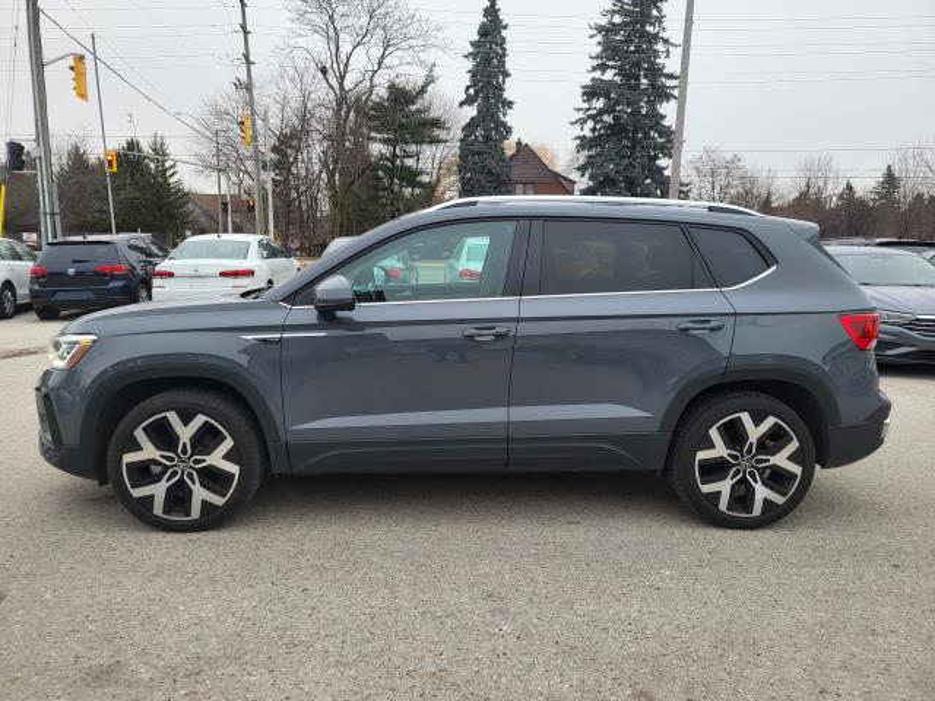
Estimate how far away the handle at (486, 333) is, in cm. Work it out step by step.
Endpoints: (461, 333), (511, 333)
True span ≈ 22.7 cm
Span in the image = 511 - 461 = 50 px
Focal length ≈ 700 px
Depth = focal length × true span / span in the image = 700 × 22.7 / 50 = 317.8 cm
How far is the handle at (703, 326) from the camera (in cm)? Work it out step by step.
Endpoints: (676, 325), (725, 325)
True span ≈ 22.0 cm
Span in the image = 725 - 676 = 49 px
Depth = focal length × true span / span in the image = 700 × 22.0 / 49 = 314.3 cm
